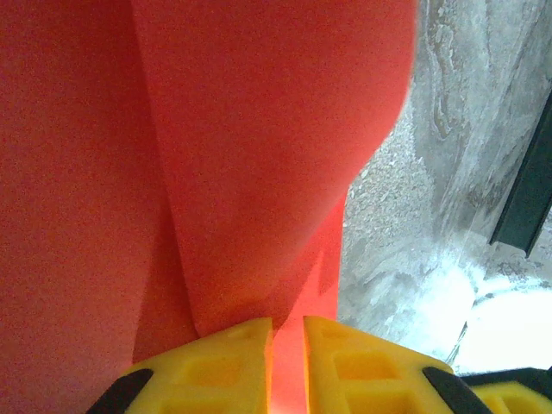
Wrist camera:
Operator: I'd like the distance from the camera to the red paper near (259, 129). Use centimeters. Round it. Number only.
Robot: 7
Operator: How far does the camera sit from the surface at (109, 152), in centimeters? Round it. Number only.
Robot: 5
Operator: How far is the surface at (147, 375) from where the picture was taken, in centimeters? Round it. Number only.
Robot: 6
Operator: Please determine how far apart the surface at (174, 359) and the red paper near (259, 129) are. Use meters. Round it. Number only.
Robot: 0.05
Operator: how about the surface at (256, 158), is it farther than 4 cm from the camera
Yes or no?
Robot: yes
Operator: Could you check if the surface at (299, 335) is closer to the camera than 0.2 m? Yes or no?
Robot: yes
